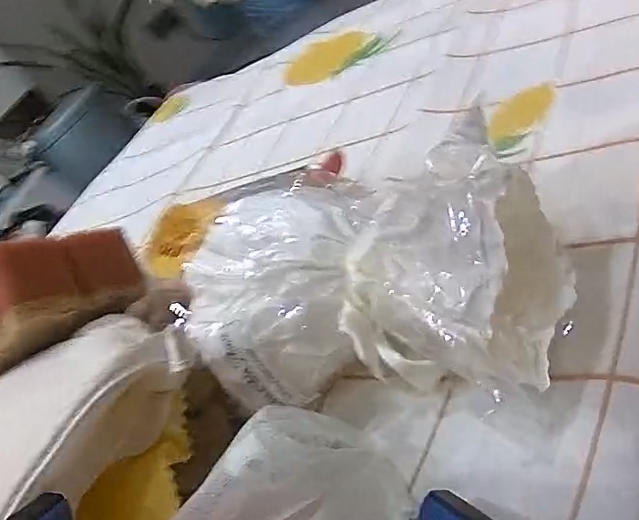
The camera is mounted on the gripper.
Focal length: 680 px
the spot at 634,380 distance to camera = 13.6 centimeters
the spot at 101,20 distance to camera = 201.2 centimeters
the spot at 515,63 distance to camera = 26.8 centimeters
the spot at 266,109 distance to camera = 42.0 centimeters
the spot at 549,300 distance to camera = 15.6 centimeters
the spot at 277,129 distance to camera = 38.2 centimeters
